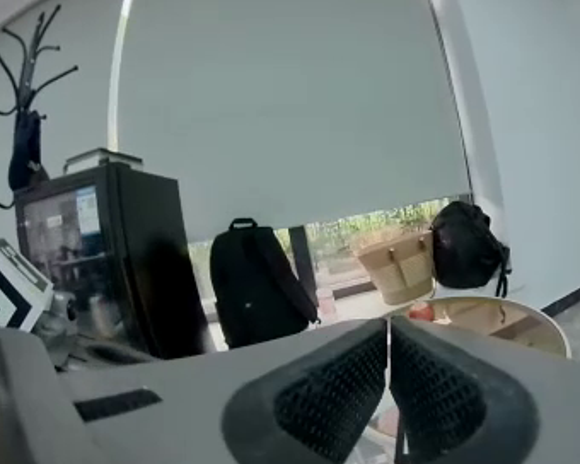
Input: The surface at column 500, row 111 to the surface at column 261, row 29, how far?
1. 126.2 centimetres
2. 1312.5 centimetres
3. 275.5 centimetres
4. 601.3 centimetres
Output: 1.
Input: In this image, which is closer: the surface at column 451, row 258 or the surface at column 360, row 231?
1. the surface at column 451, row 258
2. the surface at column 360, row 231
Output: 1.
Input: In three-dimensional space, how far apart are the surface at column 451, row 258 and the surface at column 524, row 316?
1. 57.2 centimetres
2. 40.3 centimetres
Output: 2.
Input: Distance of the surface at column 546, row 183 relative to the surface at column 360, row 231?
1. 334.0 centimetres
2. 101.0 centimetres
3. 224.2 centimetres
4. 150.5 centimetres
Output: 2.
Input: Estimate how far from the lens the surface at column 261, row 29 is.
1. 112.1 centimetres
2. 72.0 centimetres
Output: 1.
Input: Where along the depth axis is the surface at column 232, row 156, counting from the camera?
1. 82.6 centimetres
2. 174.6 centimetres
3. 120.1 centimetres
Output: 3.
